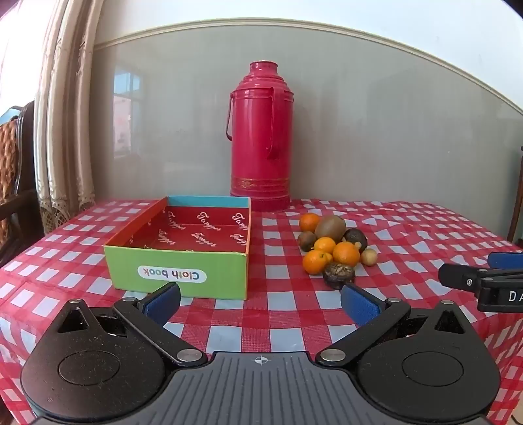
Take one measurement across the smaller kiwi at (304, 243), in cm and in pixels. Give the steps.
Actual size: about 3.0 cm
Edges: (301, 250), (310, 232)
Size in the image = sqrt((310 - 301)^2 + (250 - 232)^2) = 20 px
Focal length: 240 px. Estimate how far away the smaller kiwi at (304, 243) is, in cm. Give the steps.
Depth = focal length * actual size / size in the image = 240 * 3.0 / 20 = 36.0 cm
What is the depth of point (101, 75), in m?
0.544
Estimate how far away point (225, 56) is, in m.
0.559
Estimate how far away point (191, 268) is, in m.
0.234
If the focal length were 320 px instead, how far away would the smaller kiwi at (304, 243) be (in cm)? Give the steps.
Depth = focal length * actual size / size in the image = 320 * 3.0 / 20 = 48.0 cm
